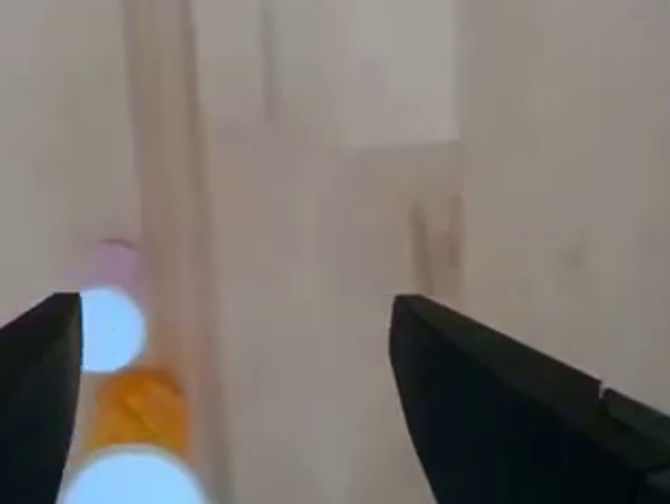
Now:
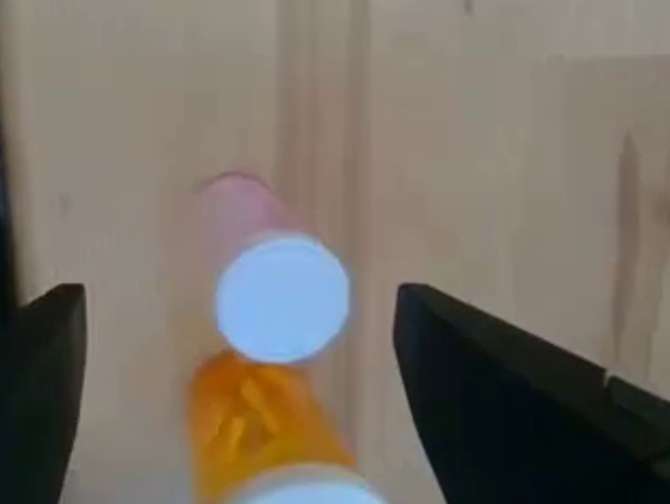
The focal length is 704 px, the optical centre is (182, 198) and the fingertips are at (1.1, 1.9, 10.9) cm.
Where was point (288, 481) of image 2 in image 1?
[118, 457]
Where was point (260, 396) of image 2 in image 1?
[141, 405]
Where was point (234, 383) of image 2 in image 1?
[122, 396]
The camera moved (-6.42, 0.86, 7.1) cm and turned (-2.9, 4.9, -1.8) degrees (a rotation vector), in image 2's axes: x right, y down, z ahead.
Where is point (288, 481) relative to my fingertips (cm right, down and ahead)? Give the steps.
Same point in image 1: (118, 457)
Lens distortion: small
Corrected for the turn = (118, 457) rotated by (2.9, -4.9, 1.8) degrees = (51, 417)
Shift in x = 51 - 288 = -237 px
Pixels from centre = 51 - 182 = -131 px
Depth = (focal length * move right - pixels from centre * move ahead) / shift = (704 * (-6.42) - (-131) * 7.1) / (-237) = (-4519.68 - (-930.1)) / (-237) = -3589.58 / (-237) = 15.1 cm
Right of the camera = (x - centre x) * depth / focal length = (288 - 182) * 15.1 / 704 = 2.3 cm
Down from the camera = (y - centre y) * depth / focal length = (481 - 198) * 15.1 / 704 = 6.1 cm
From the fingertips = (right, down, depth) - fingertips = (2.3, 6.1, 15.1) - (1.1, 1.9, 10.9) = (1.2, 4.2, 4.2) cm
Would the fingertips close on that exact spot? no
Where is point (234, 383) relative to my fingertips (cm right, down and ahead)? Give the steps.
Same point in image 1: (122, 396)
Lens distortion: small
Corrected for the turn = (122, 396) rotated by (2.9, -4.9, 1.8) degrees = (56, 357)
Shift in x = 56 - 234 = -178 px
Pixels from centre = 56 - 182 = -126 px
Depth = (focal length * move right - pixels from centre * move ahead) / shift = (704 * (-6.42) - (-126) * 7.1) / (-178) = (-4519.68 - (-894.6)) / (-178) = -3625.08 / (-178) = 20.4 cm
Right of the camera = (x - centre x) * depth / focal length = (234 - 182) * 20.4 / 704 = 1.5 cm
Down from the camera = (y - centre y) * depth / focal length = (383 - 198) * 20.4 / 704 = 5.4 cm
From the fingertips = (right, down, depth) - fingertips = (1.5, 5.4, 20.4) - (1.1, 1.9, 10.9) = (0.4, 3.5, 9.5) cm
Would the fingertips close on that exact spot? no
